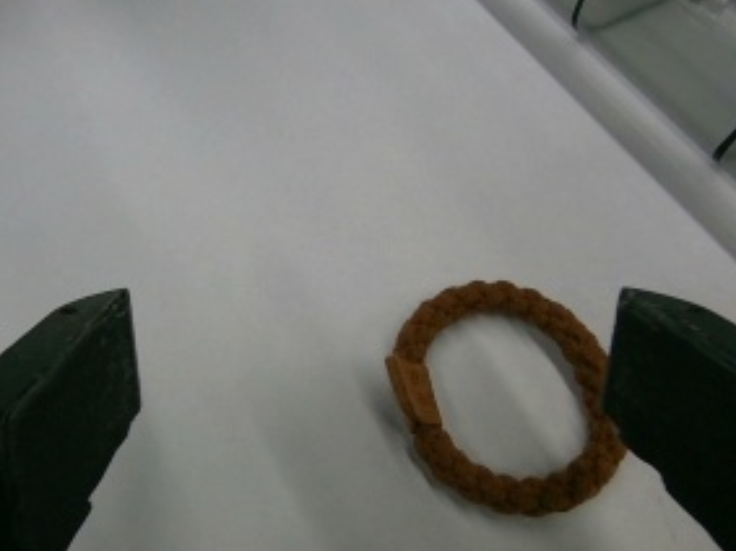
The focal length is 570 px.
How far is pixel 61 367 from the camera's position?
6.6 centimetres

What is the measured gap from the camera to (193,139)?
16.4cm

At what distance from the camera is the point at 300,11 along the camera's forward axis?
190mm

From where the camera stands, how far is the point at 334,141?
165mm

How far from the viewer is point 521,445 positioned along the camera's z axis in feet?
0.419

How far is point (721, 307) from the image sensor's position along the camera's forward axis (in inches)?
5.74

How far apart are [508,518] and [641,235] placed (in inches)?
3.22

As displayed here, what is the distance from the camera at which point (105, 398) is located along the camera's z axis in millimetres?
78

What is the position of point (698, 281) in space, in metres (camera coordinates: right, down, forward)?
(0.083, 0.002, 0.149)

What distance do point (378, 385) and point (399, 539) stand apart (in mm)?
33

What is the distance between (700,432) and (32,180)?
168 mm

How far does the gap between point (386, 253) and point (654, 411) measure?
3.04 inches

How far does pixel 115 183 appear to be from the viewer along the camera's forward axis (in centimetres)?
15.6

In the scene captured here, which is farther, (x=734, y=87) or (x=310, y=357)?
(x=734, y=87)

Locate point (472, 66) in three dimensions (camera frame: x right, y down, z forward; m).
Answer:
(0.032, -0.066, 0.181)

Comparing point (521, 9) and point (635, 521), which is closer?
point (635, 521)

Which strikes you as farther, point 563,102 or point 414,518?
point 563,102
